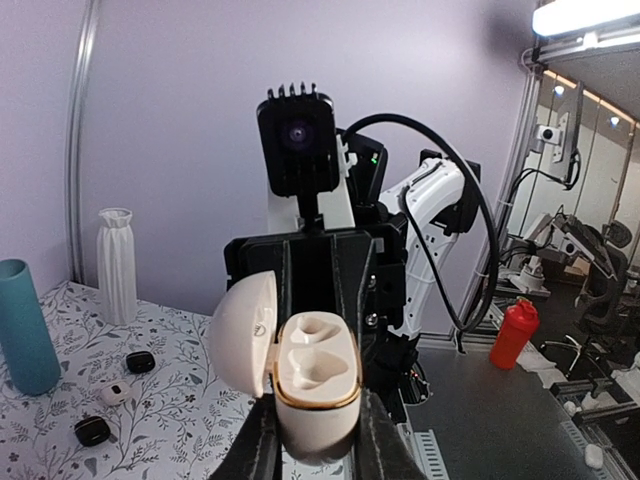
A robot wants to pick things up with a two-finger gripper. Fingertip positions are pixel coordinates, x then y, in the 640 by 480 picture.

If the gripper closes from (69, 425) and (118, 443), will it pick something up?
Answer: Yes

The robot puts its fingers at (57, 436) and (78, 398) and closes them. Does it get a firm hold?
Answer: No

